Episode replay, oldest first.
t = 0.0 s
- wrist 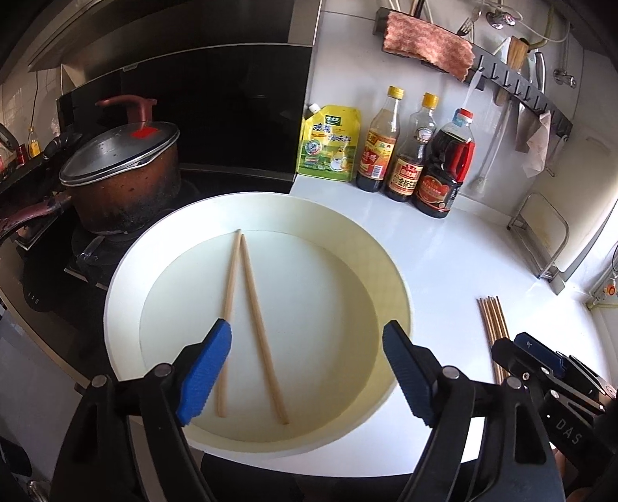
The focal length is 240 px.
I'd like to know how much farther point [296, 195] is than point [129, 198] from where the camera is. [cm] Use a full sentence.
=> The difference in camera distance, point [296, 195] minus point [129, 198], is 24.7 cm.
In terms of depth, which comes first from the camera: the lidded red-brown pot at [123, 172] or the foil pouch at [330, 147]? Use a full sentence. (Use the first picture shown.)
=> Of the lidded red-brown pot at [123, 172] and the foil pouch at [330, 147], the shallower in depth is the lidded red-brown pot.
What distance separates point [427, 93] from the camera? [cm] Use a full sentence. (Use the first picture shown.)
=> Point [427, 93] lies at roughly 36.8 cm from the camera.
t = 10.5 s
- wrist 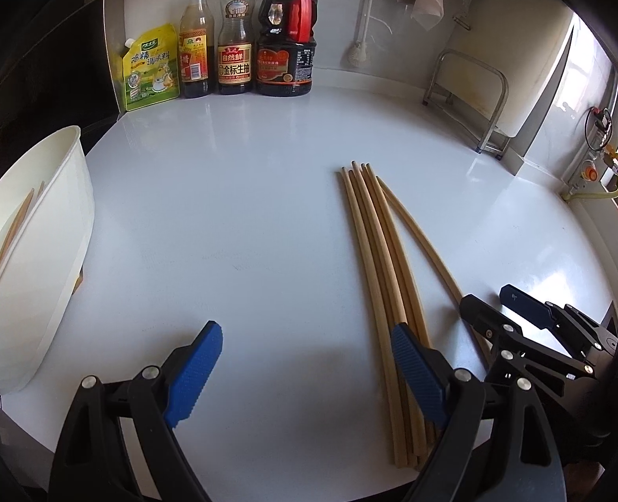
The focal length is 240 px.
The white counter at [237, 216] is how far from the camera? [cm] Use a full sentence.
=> In this image, the depth of the white counter at [237, 216] is roughly 17.8 cm.
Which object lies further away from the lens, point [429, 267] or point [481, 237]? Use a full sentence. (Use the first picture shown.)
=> Out of point [429, 267] and point [481, 237], the one further from the camera is point [481, 237].
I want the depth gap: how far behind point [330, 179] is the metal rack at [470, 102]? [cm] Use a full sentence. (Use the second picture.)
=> Relative to point [330, 179], the metal rack at [470, 102] is further back by 10.6 cm.
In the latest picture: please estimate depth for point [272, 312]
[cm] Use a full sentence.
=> Point [272, 312] is at a depth of 13.7 cm.
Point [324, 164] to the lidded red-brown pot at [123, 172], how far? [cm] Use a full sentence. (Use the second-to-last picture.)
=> A straight line from point [324, 164] to the lidded red-brown pot at [123, 172] would be 41.9 cm long.
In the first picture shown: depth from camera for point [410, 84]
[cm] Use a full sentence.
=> Point [410, 84] has a depth from the camera of 40.8 cm.
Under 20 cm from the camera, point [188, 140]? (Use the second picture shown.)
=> no
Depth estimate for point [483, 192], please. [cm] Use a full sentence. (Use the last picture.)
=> From the lens, point [483, 192] is about 25.2 cm away.
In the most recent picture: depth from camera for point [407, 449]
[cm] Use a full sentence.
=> Measured from the camera, point [407, 449] is 9.0 cm away.
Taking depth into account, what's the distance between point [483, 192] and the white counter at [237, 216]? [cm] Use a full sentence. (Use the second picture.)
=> The distance of point [483, 192] from the white counter at [237, 216] is about 29.8 cm.
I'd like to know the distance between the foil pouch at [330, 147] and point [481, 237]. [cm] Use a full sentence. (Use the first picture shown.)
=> The distance separating the foil pouch at [330, 147] and point [481, 237] is roughly 43.0 cm.
